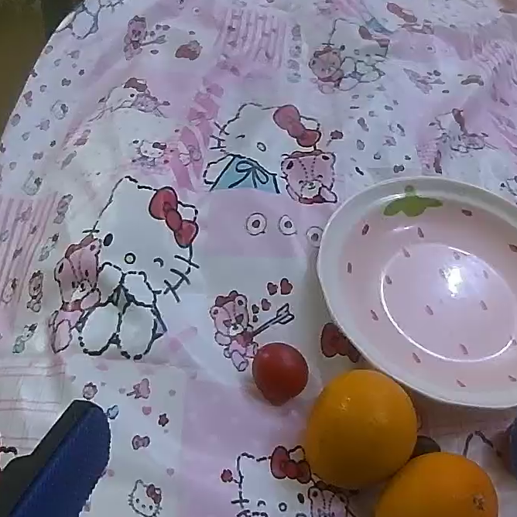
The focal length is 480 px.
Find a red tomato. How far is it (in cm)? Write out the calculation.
Location: (282, 373)
Endpoints: (264, 345), (294, 396)
Size in pixels = sqrt((294 - 264)^2 + (396 - 345)^2) = 59 px
True size: about 3.3 cm
Distance = focal length * true size / size in pixels = 480 * 3.3 / 59 = 26.8 cm
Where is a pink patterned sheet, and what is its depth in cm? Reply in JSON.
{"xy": [191, 124], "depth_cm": 39.1}
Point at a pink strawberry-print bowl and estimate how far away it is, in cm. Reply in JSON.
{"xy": [453, 292], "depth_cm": 33.4}
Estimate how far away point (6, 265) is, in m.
0.32
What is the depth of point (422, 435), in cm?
25.7
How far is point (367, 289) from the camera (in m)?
0.32
